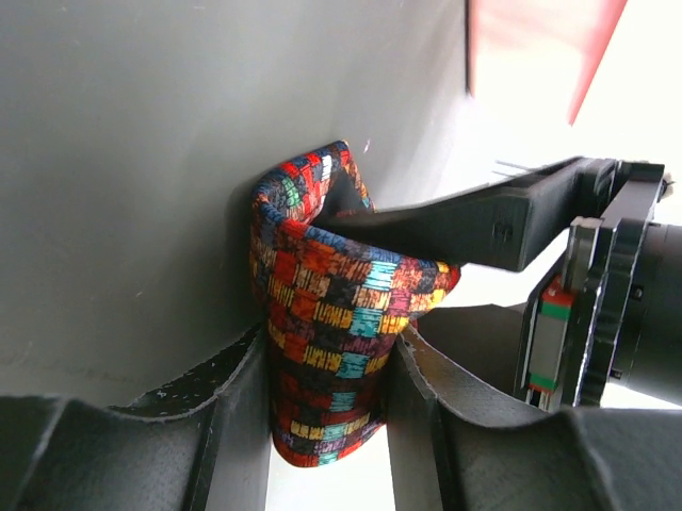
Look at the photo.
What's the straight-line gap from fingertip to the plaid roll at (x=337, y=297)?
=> 48 millimeters
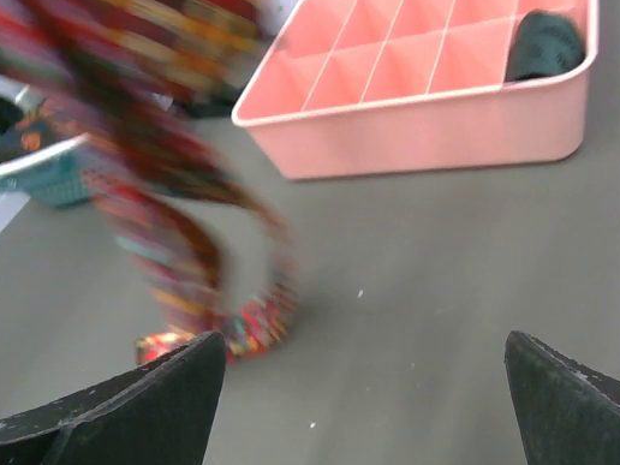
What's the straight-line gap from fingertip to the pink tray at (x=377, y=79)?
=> 350 millimeters
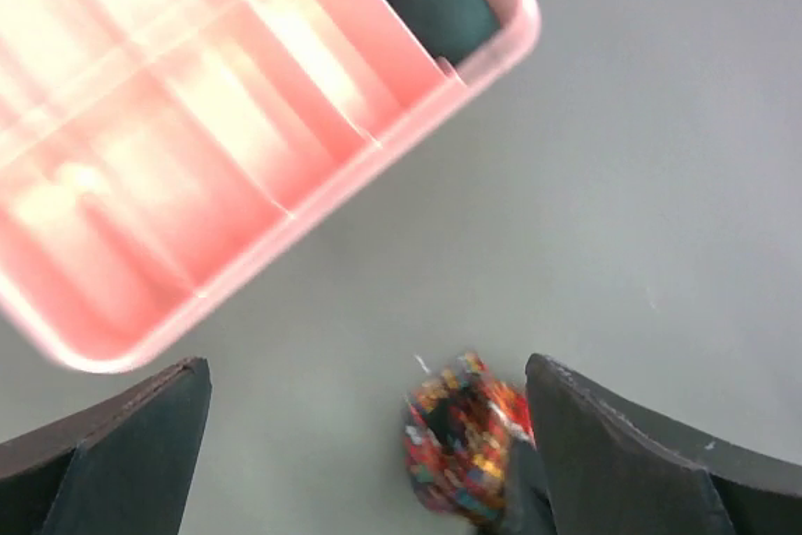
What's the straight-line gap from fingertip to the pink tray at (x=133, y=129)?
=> 250 millimeters
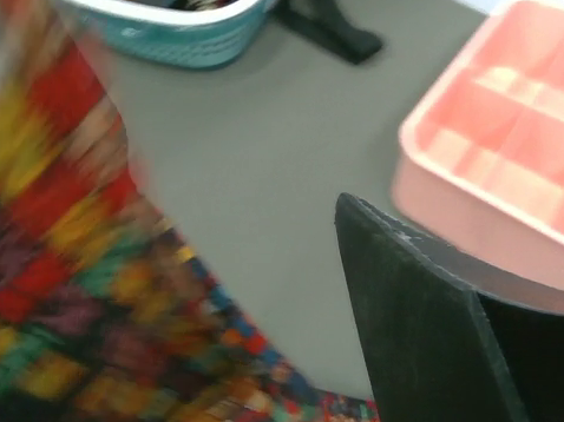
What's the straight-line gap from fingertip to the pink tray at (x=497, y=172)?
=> 336 millimeters
